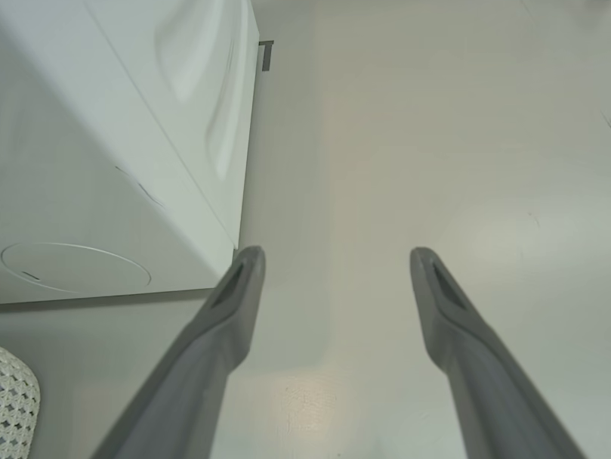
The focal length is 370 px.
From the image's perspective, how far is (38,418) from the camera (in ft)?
1.051

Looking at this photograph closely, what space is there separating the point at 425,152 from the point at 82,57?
367mm

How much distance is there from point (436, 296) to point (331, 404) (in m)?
0.238

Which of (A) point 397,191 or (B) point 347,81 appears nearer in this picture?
(A) point 397,191

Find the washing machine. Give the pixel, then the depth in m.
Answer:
[28, 141], 0.181 m

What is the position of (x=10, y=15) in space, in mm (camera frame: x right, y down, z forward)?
(-108, -78, 141)

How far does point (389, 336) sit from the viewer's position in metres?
0.322

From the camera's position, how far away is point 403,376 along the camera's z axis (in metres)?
0.299

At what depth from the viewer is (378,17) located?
65.9 cm

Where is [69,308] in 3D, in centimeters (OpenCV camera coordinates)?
(-23.9, 7.9, 38.0)

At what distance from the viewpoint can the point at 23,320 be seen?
378mm

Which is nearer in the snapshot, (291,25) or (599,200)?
(599,200)

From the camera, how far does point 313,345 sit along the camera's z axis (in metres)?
0.326

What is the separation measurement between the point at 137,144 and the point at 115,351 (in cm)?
22.5

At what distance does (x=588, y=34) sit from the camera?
0.560 metres

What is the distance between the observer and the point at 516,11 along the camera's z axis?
2.033 ft

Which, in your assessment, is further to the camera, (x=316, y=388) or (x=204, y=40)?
(x=204, y=40)

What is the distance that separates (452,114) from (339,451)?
0.416m
